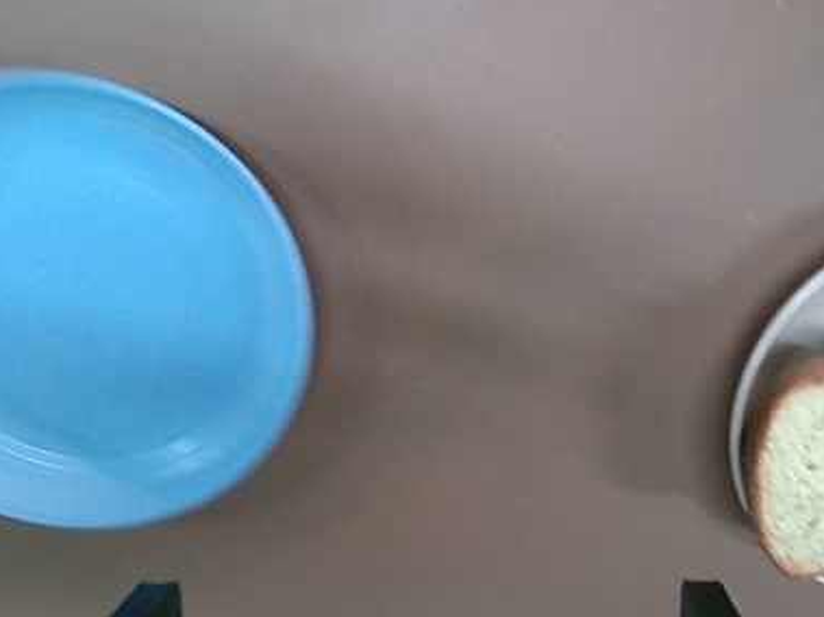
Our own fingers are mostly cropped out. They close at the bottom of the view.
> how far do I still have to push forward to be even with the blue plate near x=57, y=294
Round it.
The blue plate near x=57, y=294 lies ahead of the gripper tips, along the gripper axis, by 21 cm.
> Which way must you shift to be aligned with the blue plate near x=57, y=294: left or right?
Relative to the gripper, the blue plate near x=57, y=294 is on the left.
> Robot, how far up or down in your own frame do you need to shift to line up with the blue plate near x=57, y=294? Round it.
To bring the jaws onto the blue plate near x=57, y=294 vertically in the wrist view, the gripper should travel 4 cm up.
